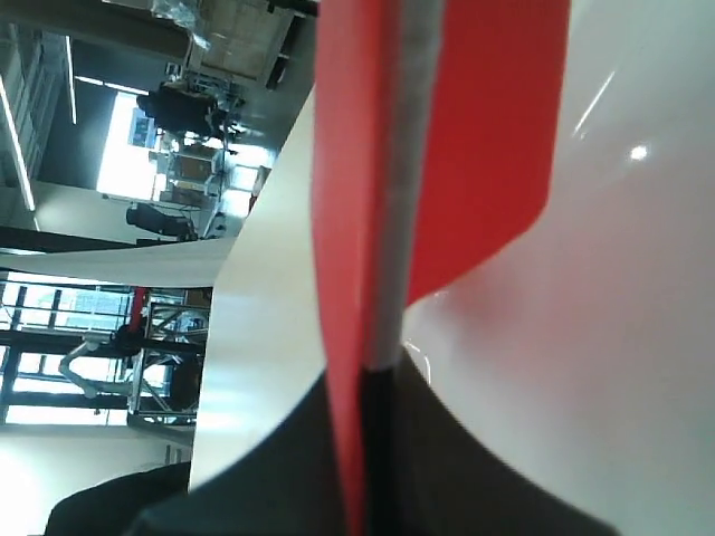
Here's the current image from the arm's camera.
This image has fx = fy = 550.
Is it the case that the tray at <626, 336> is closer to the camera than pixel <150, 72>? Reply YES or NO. YES
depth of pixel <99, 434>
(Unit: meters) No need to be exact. It's roughly 2.19 m from the lens.
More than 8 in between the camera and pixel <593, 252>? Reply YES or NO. NO
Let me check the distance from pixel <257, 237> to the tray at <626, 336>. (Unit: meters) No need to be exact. About 0.50 m, straight-line.
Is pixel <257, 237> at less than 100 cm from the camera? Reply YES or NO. YES
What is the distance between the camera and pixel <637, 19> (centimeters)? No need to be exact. Roughly 14 cm from the viewpoint.
